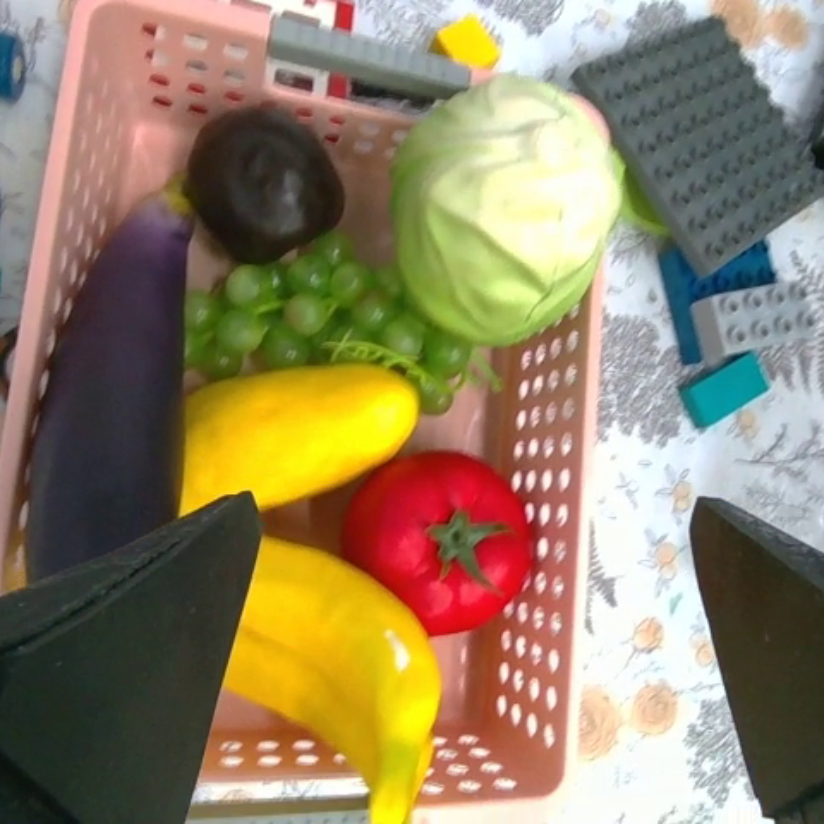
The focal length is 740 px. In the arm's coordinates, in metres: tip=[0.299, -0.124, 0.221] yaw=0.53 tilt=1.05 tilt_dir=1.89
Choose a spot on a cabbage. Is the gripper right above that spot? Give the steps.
Cabbage: at (507, 172)
Going straight down, the gripper lands at: (342, 517)
Offset right in the image ≈ 0.038 m
Offset up in the image ≈ 0.114 m
Image right, in the arm's axes = (cos(yaw), sin(yaw)) = (cos(0.53), sin(0.53)) = (0.863, 0.506)
Image up, in the arm's axes = (-sin(yaw), cos(yaw)) = (-0.506, 0.863)
Move = offset right × image right + offset up × image up = 0.038 × (0.863, 0.506) + 0.114 × (-0.506, 0.863) = (-0.025, 0.118) m
Target = tip + move = (0.299, -0.124) + (-0.025, 0.118) = (0.274, -0.006) m
Distance to move = √((-0.025)² + 0.118²) = 0.121 m
Lined up (within 0.02 m)? 0.121 ≥ 0.02, so no
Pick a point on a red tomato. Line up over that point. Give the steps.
Red tomato: at (435, 527)
Going straight down, the gripper lands at: (342, 517)
Offset right in the image ≈ 0.032 m
Offset up in the image ≈ -0.004 m
Image right, in the arm's axes = (cos(yaw), sin(yaw)) = (cos(0.53), sin(0.53)) = (0.863, 0.506)
Image up, in the arm's axes = (-sin(yaw), cos(yaw)) = (-0.506, 0.863)
Move = offset right × image right + offset up × image up = 0.032 × (0.863, 0.506) + (-0.004) × (-0.506, 0.863) = (0.030, 0.013) m
Target = tip + move = (0.299, -0.124) + (0.030, 0.013) = (0.329, -0.111) m
Distance to move = √(0.030² + 0.013²) = 0.033 m
Lined up already (within 0.02 m)? 0.033 ≥ 0.02, so no
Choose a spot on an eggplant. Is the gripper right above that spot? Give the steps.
Eggplant: at (112, 430)
Going straight down, the gripper lands at: (342, 517)
Offset right in the image ≈ -0.080 m
Offset up in the image ≈ 0.026 m
Image right, in the arm's axes = (cos(yaw), sin(yaw)) = (cos(0.53), sin(0.53)) = (0.863, 0.506)
Image up, in the arm's axes = (-sin(yaw), cos(yaw)) = (-0.506, 0.863)
Move = offset right × image right + offset up × image up = -0.080 × (0.863, 0.506) + 0.026 × (-0.506, 0.863) = (-0.082, -0.018) m
Target = tip + move = (0.299, -0.124) + (-0.082, -0.018) = (0.217, -0.142) m
Distance to move = √((-0.082)² + (-0.018)²) = 0.084 m
Lined up (within 0.02 m)? 0.084 ≥ 0.02, so no
